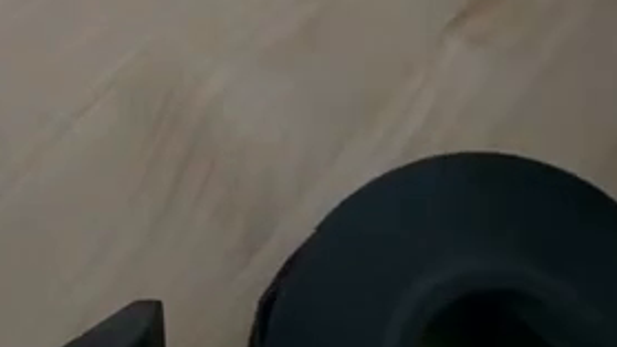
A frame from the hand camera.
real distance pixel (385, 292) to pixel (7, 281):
2.7 in.
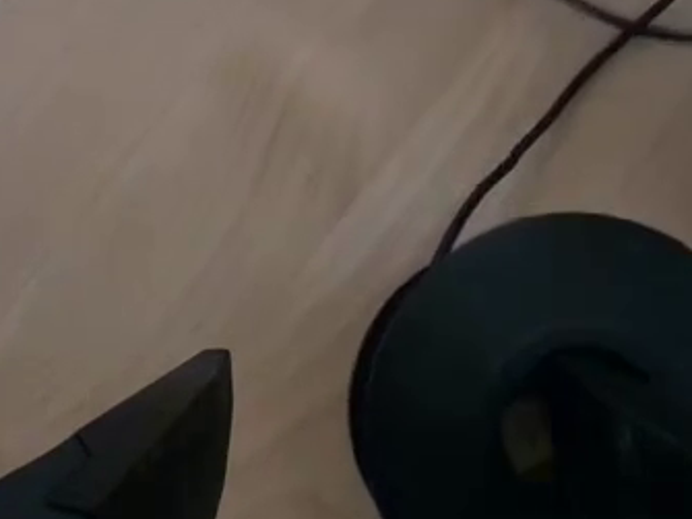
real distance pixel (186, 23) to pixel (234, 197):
1.6 in.
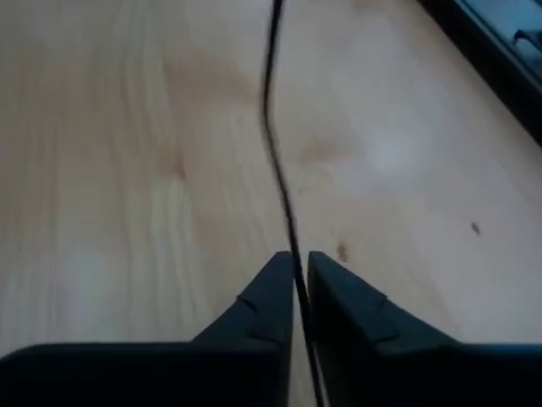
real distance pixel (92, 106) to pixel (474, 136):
7.8 in.
